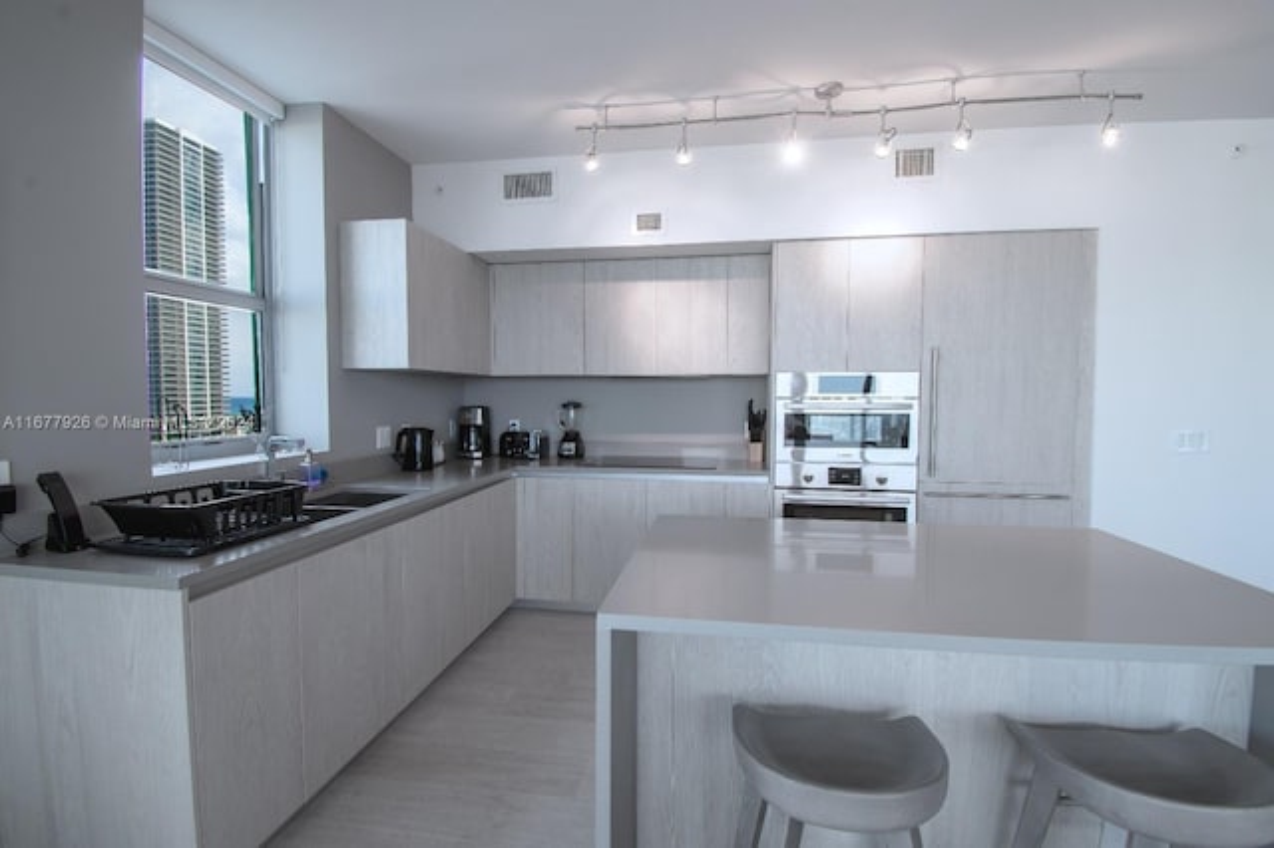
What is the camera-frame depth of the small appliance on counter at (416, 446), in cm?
328.1
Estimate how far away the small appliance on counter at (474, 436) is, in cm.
393.9
